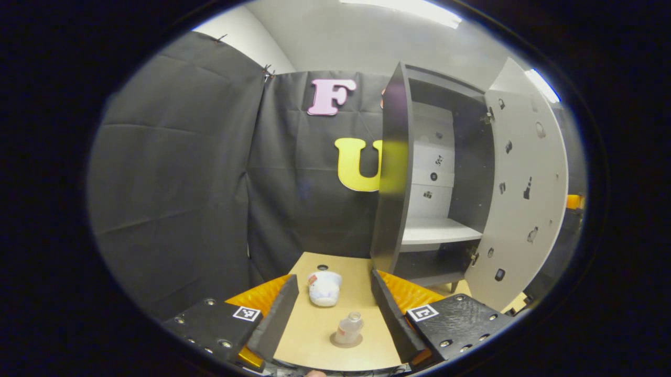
1. what depth is pixel [363, 268] at
[millimeters]
879
2. which one is more distant the cabinet @ [440, 173] or pixel [252, 134]
pixel [252, 134]
3. distance from camera to pixel [339, 261] (millimeters)?
957
